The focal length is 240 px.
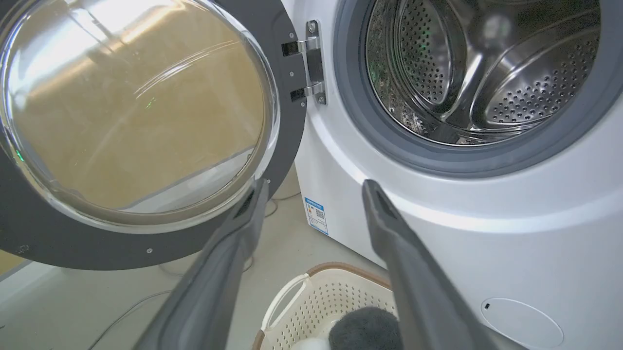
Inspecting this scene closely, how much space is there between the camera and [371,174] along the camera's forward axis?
46.7cm

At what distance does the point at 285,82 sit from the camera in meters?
0.405

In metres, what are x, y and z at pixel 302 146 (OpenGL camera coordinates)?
(-0.018, 0.061, -0.561)

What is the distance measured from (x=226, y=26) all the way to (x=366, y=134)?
0.280m

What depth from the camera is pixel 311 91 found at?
1.423ft

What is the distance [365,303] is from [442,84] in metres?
0.511

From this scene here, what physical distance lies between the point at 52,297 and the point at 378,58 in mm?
1069

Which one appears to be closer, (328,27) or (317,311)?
(328,27)

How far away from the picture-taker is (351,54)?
391 millimetres

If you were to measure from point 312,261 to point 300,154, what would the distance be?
11.73 inches

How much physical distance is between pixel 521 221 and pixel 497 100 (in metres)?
0.365

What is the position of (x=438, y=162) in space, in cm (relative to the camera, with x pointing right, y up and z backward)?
(20.0, 1.6, -37.2)

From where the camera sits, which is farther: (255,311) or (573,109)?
(255,311)

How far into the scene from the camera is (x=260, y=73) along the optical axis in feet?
1.253

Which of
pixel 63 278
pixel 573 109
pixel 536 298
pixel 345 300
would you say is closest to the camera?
pixel 573 109

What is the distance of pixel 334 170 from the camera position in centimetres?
52.0

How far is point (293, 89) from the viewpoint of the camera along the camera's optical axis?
416mm

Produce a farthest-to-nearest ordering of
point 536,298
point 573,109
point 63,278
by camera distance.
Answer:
point 63,278 → point 536,298 → point 573,109

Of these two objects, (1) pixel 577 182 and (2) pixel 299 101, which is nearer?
(1) pixel 577 182

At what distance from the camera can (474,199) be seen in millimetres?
347

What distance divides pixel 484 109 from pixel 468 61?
12.2 centimetres

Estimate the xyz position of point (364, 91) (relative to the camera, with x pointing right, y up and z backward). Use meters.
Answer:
(0.097, 0.146, -0.428)

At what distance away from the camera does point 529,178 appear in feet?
0.939
